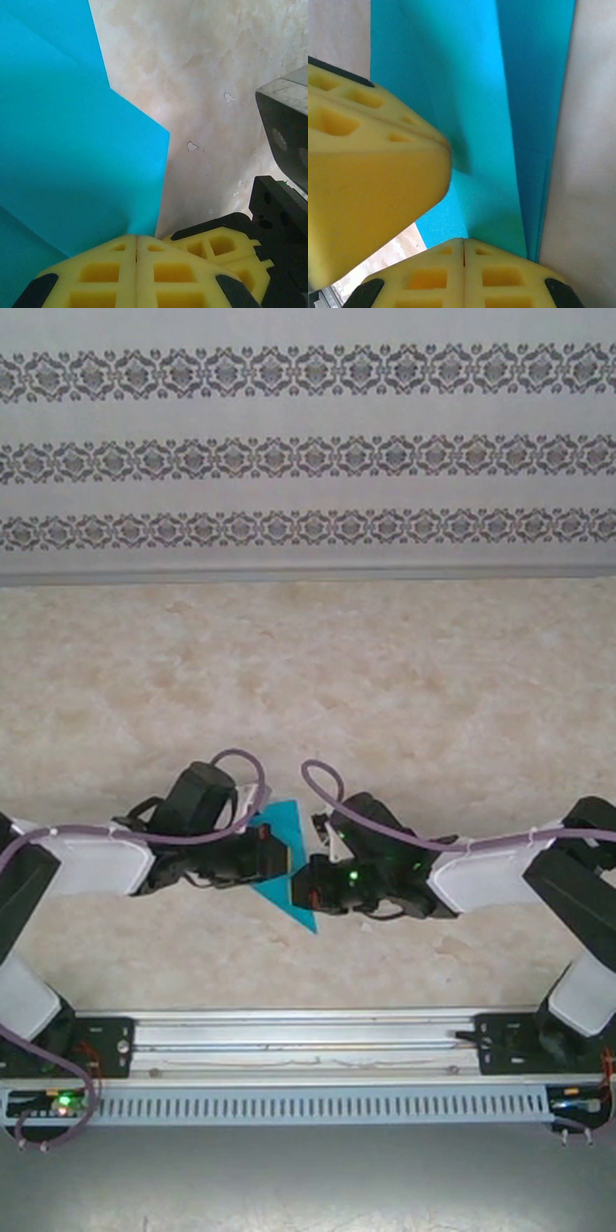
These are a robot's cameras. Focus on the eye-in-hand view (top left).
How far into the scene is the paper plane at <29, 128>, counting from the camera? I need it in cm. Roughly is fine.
about 6 centimetres
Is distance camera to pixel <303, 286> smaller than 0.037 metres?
no
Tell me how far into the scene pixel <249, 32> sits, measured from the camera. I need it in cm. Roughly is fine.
about 19 centimetres
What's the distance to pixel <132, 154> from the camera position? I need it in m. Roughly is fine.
about 0.09 metres
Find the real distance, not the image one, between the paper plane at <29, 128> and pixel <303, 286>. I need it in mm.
about 100 millimetres
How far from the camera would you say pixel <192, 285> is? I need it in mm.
about 61 millimetres
